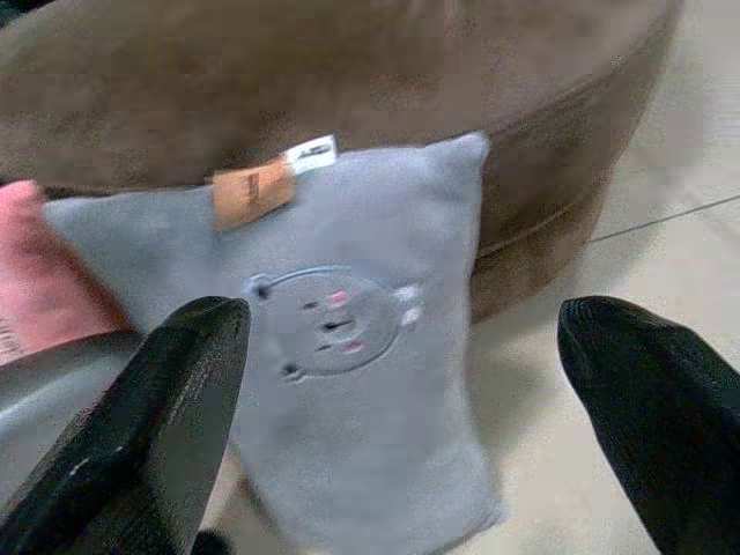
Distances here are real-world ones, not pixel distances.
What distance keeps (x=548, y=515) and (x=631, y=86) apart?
390 millimetres

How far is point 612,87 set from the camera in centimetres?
35.0

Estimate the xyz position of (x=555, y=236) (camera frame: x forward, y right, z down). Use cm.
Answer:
(47.1, 19.0, -3.7)

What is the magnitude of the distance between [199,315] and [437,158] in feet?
0.576

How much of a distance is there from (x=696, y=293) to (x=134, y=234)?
0.612 metres

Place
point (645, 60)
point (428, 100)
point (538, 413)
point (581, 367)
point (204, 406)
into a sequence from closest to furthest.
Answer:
point (204, 406), point (581, 367), point (428, 100), point (645, 60), point (538, 413)

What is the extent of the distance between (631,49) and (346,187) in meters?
0.263

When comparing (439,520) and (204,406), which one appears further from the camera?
(439,520)

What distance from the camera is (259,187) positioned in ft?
0.798

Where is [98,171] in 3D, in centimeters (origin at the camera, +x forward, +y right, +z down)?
(29.6, -17.0, -6.4)

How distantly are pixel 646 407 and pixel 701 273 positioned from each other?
62.9 cm

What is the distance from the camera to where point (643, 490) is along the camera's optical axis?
0.077 m

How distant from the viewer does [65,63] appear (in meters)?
0.351

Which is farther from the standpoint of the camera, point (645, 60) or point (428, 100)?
point (645, 60)

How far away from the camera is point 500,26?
31.7 centimetres

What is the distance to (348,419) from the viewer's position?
0.961ft

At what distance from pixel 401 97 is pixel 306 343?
0.547 ft

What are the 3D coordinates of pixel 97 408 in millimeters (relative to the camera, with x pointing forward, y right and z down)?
(62, -36, 18)

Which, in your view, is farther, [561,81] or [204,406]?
[561,81]

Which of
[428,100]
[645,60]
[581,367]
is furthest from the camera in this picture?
[645,60]

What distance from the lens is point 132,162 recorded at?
29.2 centimetres

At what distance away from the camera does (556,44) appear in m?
0.315

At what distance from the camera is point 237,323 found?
0.310ft
